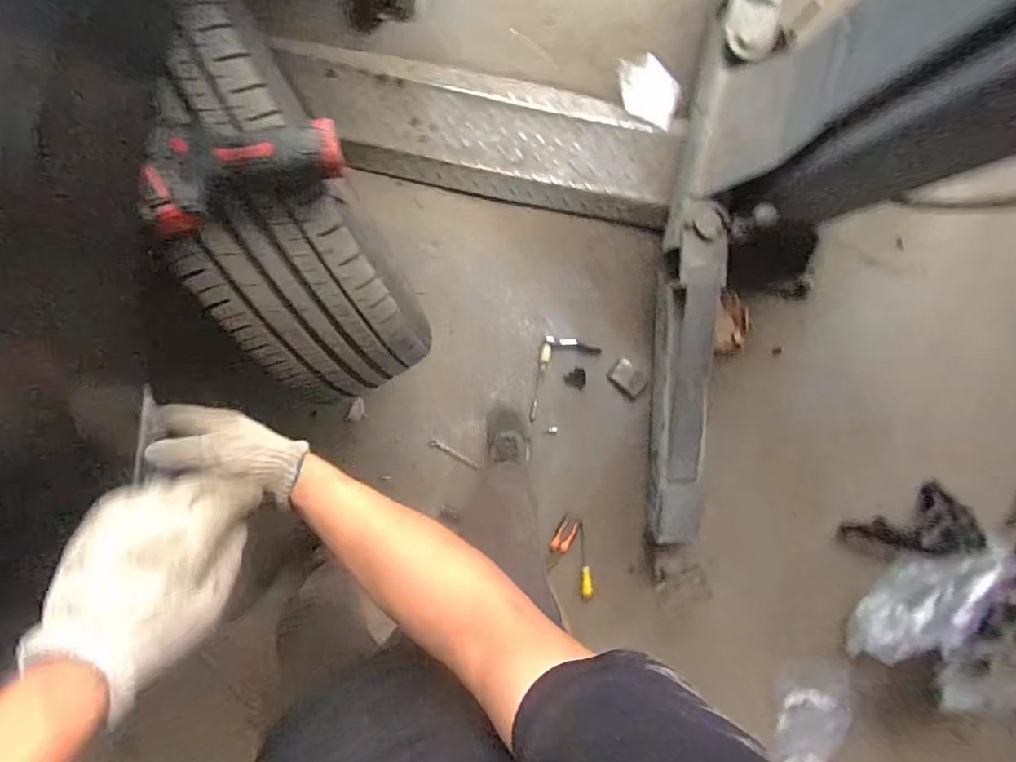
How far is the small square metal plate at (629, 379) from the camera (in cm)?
127.0
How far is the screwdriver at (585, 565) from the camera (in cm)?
132.7
